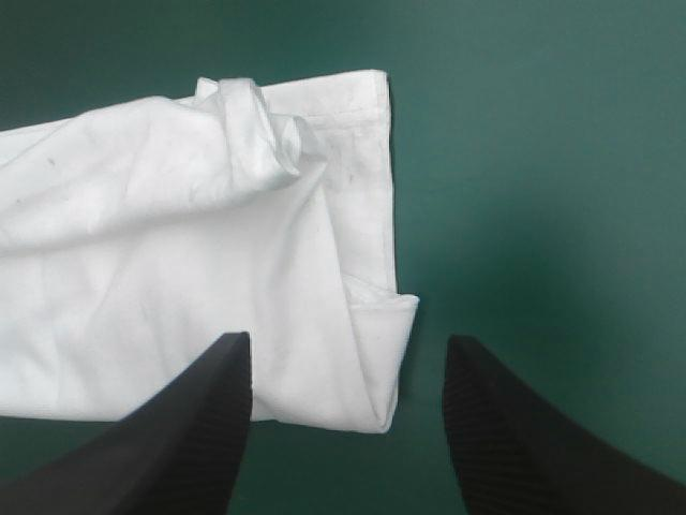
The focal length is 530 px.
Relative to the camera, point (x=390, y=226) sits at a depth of 22.4 centimetres.
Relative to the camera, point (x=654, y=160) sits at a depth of 19.3 centimetres.
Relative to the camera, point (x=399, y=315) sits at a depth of 21.9 centimetres.
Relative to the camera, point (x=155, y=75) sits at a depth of 26.9 centimetres.
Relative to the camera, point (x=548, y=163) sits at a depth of 20.5 centimetres.
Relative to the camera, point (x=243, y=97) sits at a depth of 19.0 centimetres.
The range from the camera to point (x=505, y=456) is 8.3 centimetres.
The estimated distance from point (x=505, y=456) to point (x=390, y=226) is 14.6 centimetres.
